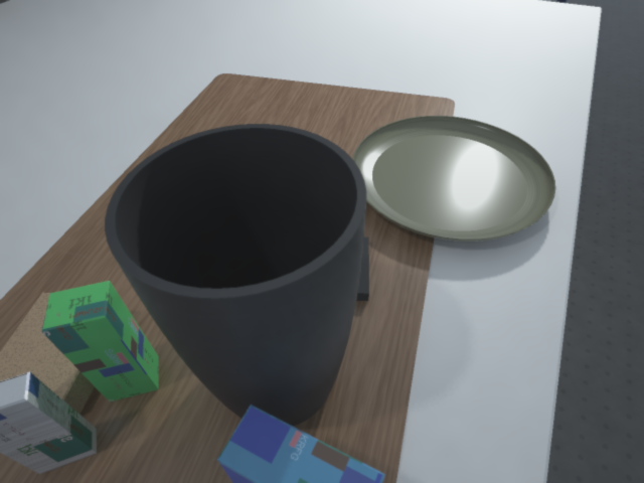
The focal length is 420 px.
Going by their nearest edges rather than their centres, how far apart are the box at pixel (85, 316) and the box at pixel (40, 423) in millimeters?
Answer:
16 mm
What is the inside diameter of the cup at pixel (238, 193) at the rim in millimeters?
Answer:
88 mm
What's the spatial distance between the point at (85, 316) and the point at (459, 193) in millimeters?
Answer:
294 mm
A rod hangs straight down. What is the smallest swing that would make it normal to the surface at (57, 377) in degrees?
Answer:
0 degrees
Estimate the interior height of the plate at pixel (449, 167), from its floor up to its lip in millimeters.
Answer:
11 mm
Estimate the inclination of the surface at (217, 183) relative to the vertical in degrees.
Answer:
2 degrees
